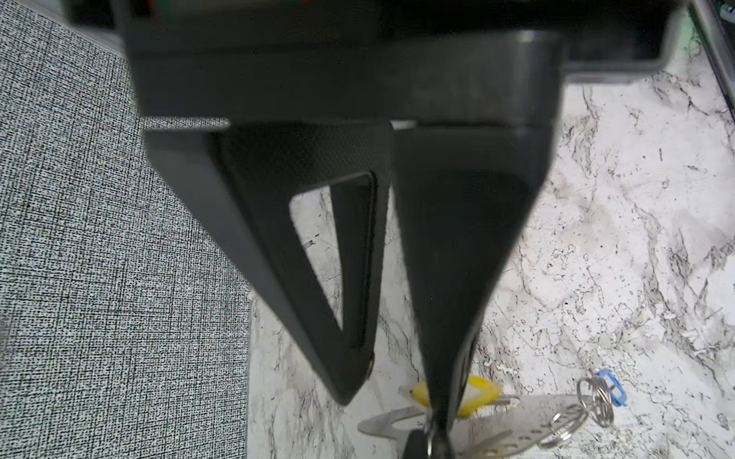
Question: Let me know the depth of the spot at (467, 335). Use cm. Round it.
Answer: 7 cm

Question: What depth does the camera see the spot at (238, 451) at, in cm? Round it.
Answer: 65 cm

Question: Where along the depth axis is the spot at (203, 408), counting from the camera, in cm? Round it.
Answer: 63 cm

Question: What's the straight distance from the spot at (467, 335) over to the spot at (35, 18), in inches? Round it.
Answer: 32 in

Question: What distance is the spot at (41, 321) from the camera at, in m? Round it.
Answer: 0.54 m

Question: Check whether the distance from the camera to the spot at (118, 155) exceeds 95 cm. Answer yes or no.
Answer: no

